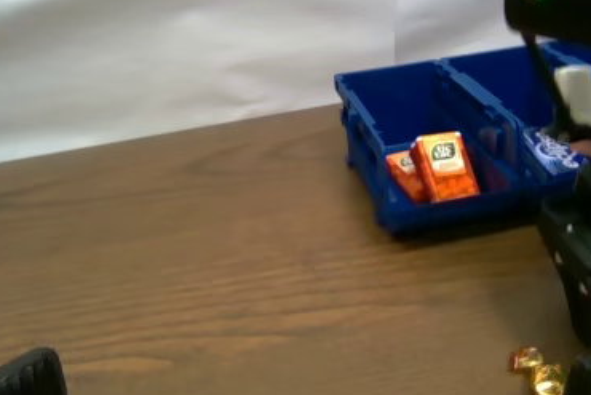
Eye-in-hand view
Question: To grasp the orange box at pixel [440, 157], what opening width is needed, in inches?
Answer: Something like 1.5 inches.

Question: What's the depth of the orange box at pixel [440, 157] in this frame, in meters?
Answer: 0.395 meters.

